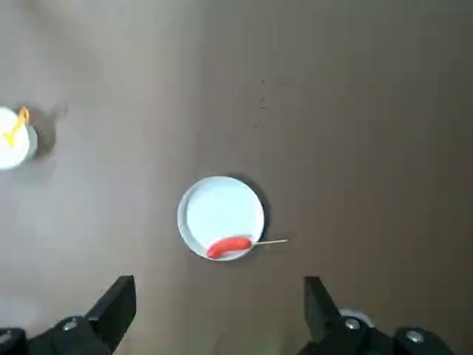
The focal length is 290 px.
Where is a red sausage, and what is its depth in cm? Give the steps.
Pixel: (233, 243)
Edge pixels: (206, 252), (249, 239)
Apparent size = sqrt((249 - 206)^2 + (252 - 239)^2) = 45 px
Physical size ≈ 9.5 cm
Depth = focal length * physical size / apparent size = 290 * 9.5 / 45 = 61.2 cm
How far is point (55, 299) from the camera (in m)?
0.654
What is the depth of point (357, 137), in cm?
61.4
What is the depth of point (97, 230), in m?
0.638
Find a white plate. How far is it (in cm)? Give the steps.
Pixel: (219, 208)
Edge pixels: (179, 227), (258, 200)
Apparent size = sqrt((258 - 179)^2 + (227 - 200)^2) = 83 px
Physical size ≈ 18.3 cm
Depth = focal length * physical size / apparent size = 290 * 18.3 / 83 = 63.9 cm
